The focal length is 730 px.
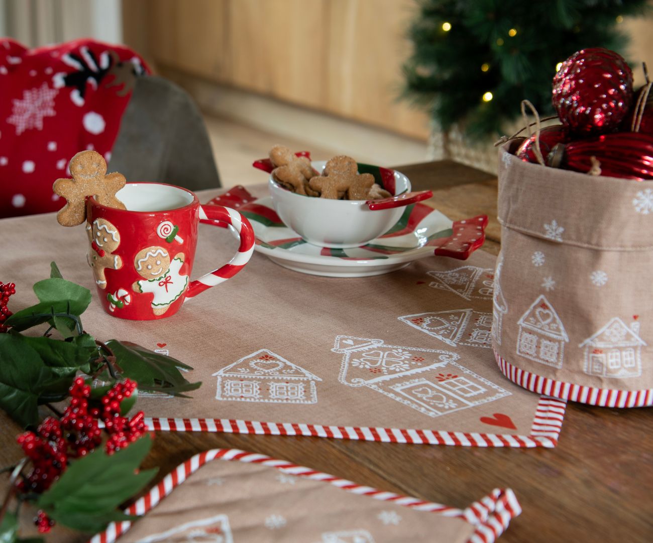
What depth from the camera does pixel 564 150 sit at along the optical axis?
1.67ft

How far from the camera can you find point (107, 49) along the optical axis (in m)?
1.42

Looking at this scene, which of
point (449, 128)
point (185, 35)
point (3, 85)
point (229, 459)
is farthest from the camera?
point (185, 35)

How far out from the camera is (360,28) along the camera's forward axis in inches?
132

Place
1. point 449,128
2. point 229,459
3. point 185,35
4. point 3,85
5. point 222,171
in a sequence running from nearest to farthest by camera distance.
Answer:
point 229,459 < point 3,85 < point 449,128 < point 222,171 < point 185,35

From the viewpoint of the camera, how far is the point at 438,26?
2.22 m

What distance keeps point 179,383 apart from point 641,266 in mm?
326

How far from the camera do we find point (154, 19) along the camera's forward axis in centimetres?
459

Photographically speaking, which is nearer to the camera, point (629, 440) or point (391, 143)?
point (629, 440)

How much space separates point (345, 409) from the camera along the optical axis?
1.69 feet

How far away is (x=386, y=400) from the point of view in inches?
20.9

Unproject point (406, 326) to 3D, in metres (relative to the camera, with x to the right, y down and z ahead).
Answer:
(0.07, 0.05, 0.65)

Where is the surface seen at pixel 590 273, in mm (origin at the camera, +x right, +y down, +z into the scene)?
(180, 1, 497)

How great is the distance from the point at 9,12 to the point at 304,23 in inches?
53.5

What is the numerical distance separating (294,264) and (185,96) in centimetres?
78

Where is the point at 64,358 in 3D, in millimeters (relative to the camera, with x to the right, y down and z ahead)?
(-180, 59, 500)

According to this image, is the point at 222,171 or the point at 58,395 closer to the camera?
the point at 58,395

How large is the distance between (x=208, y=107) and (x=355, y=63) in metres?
1.51

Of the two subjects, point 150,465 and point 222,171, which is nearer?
point 150,465

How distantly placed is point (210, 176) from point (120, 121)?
0.20 metres

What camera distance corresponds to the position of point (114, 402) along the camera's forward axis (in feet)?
1.43

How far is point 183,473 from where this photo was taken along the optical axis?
43 centimetres

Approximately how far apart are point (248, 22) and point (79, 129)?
9.16 feet
